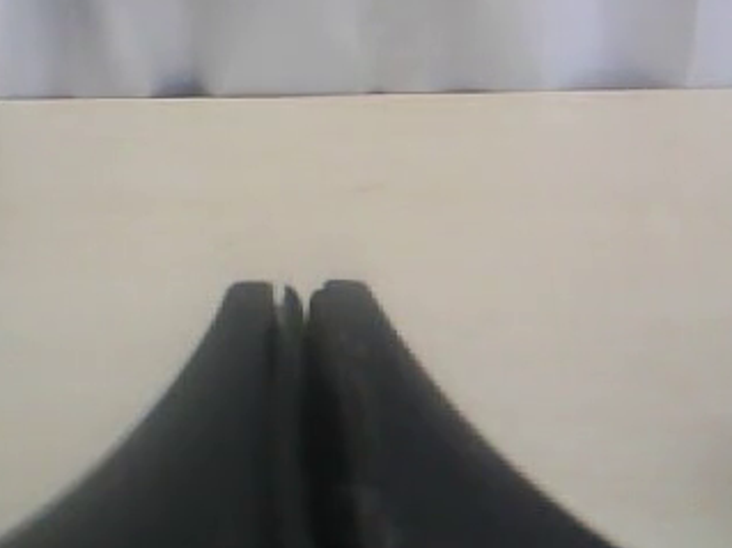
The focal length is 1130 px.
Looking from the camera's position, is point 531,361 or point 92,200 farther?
point 92,200

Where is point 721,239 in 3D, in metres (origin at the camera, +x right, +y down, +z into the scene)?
(0.169, -0.017, 0.551)

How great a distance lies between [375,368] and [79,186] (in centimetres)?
53.4

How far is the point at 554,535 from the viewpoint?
2.96 inches

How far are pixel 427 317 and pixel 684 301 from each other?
0.113 metres

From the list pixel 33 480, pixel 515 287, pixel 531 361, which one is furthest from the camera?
pixel 515 287

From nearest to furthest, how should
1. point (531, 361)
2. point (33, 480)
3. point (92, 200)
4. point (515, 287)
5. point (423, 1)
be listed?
point (33, 480) < point (531, 361) < point (515, 287) < point (92, 200) < point (423, 1)

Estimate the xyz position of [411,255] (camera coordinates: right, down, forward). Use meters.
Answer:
(0.022, -0.009, 0.544)

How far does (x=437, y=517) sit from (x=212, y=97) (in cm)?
65.1

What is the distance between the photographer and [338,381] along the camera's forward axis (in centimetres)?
9.6

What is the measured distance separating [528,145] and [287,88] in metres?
0.162

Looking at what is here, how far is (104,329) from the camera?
0.498 meters

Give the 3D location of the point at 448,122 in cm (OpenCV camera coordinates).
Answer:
(4.9, -8.9, 66.5)

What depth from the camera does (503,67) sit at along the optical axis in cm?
69.4

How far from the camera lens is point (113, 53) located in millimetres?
688

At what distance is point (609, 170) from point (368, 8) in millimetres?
176

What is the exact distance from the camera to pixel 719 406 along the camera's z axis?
0.452 metres

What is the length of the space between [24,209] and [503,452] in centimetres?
29.5

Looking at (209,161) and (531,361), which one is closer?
(531,361)

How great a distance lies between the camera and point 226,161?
629mm

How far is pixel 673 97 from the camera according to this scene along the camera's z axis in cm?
68.9

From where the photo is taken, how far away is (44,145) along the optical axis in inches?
25.56

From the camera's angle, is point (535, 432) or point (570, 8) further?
point (570, 8)
